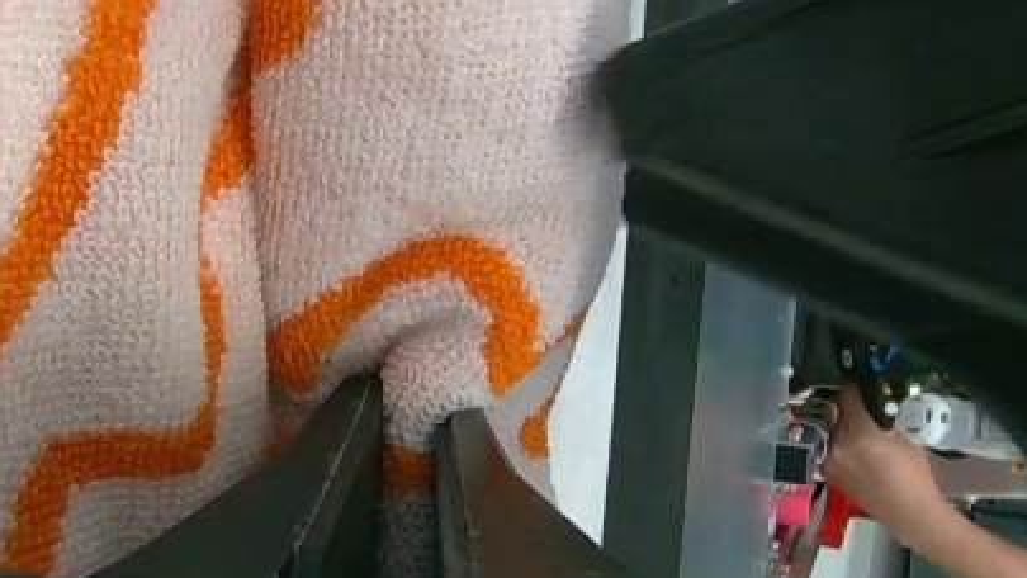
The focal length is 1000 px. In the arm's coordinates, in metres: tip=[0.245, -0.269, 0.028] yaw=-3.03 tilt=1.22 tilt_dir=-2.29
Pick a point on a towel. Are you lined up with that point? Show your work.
Towel: at (41, 186)
Spot straight below the gripper: (315, 392)
Error right in the image ~ -0.052 m
Error up in the image ~ 0.036 m
Image right, in the arm's axes = (cos(yaw), sin(yaw)) = (cos(-3.03), sin(-3.03)) = (-0.994, -0.111)
Image up, in the arm's axes = (-sin(yaw), cos(yaw)) = (0.111, -0.994)
Move = error right * image right + error up * image up = -0.052 * (-0.994, -0.111) + 0.036 * (0.111, -0.994) = (0.056, -0.030) m
New position = tip + move = (0.245, -0.269) + (0.056, -0.030) = (0.301, -0.299) m
Length of the move = sqrt(0.056**2 + (-0.030)**2) = 0.064 m
Lined up (within 0.02 m)? 0.064 >= 0.02, so no
